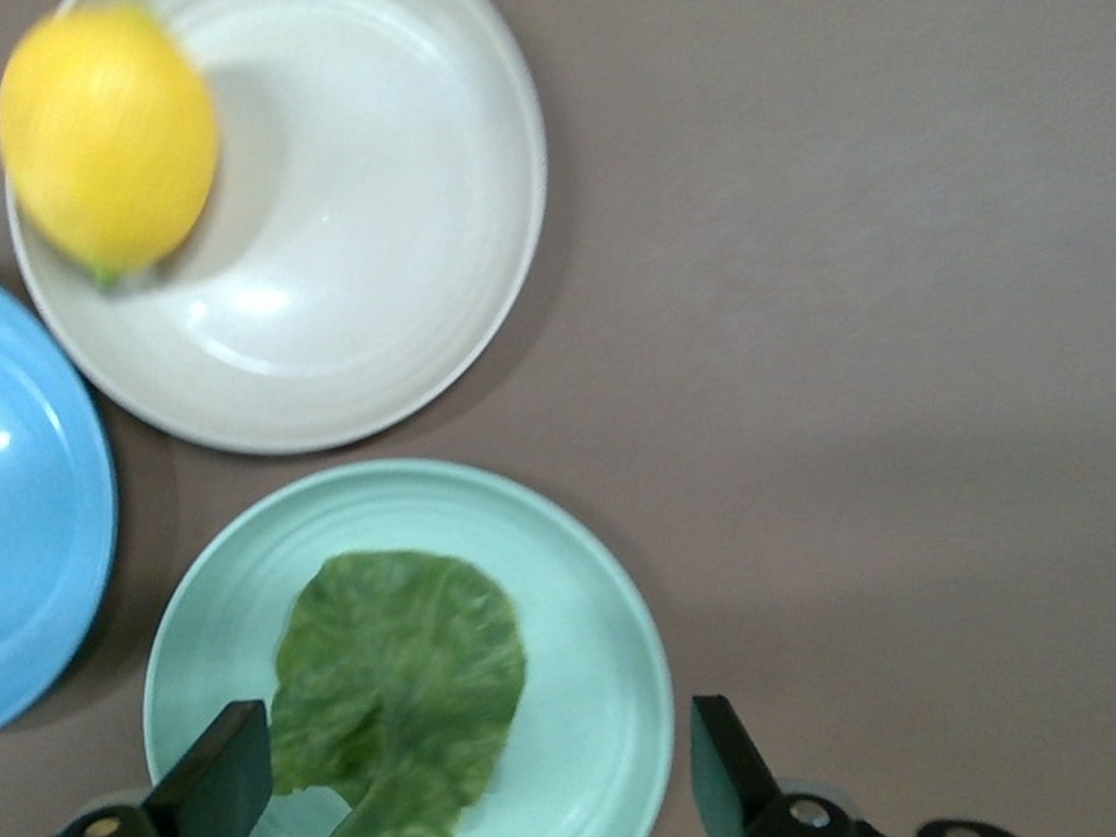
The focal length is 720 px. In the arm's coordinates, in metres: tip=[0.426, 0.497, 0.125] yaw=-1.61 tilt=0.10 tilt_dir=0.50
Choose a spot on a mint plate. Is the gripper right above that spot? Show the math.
Mint plate: at (607, 628)
Going straight down, the gripper lands at: (513, 592)
Gap right in the image ≈ 0.036 m
Gap up in the image ≈ -0.013 m
Image right, in the arm's axes = (cos(yaw), sin(yaw)) = (cos(-1.61), sin(-1.61)) = (-0.039, -0.999)
Image up, in the arm's axes = (-sin(yaw), cos(yaw)) = (0.999, -0.039)
Move = gap right · image right + gap up · image up = 0.036 · (-0.039, -0.999) + (-0.013) · (0.999, -0.039) = (-0.014, -0.035) m
Goal = tip + move = (0.426, 0.497) + (-0.014, -0.035) = (0.412, 0.462) m
Distance to move = √((-0.014)² + (-0.035)²) = 0.038 m
Lined up (within 0.02 m)? 0.038 ≥ 0.02, so no
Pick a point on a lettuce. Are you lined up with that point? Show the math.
Lettuce: at (404, 684)
Going straight down, the gripper lands at: (513, 592)
Gap right in the image ≈ -0.041 m
Gap up in the image ≈ -0.032 m
Image right, in the arm's axes = (cos(yaw), sin(yaw)) = (cos(-1.61), sin(-1.61)) = (-0.039, -0.999)
Image up, in the arm's axes = (-sin(yaw), cos(yaw)) = (0.999, -0.039)
Move = gap right · image right + gap up · image up = -0.041 · (-0.039, -0.999) + (-0.032) · (0.999, -0.039) = (-0.030, 0.042) m
Goal = tip + move = (0.426, 0.497) + (-0.030, 0.042) = (0.396, 0.539) m
Distance to move = √((-0.030)² + 0.042²) = 0.052 m
Lined up (within 0.02 m)? 0.052 ≥ 0.02, so no
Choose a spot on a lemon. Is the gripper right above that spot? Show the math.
Lemon: at (108, 137)
Going straight down, the gripper lands at: (513, 592)
Gap right in the image ≈ -0.123 m
Gap up in the image ≈ 0.157 m
Image right, in the arm's axes = (cos(yaw), sin(yaw)) = (cos(-1.61), sin(-1.61)) = (-0.039, -0.999)
Image up, in the arm's axes = (-sin(yaw), cos(yaw)) = (0.999, -0.039)
Move = gap right · image right + gap up · image up = -0.123 · (-0.039, -0.999) + 0.157 · (0.999, -0.039) = (0.162, 0.117) m
Goal = tip + move = (0.426, 0.497) + (0.162, 0.117) = (0.588, 0.614) m
Distance to move = √(0.162² + 0.117²) = 0.200 m
Lined up (within 0.02 m)? 0.200 ≥ 0.02, so no
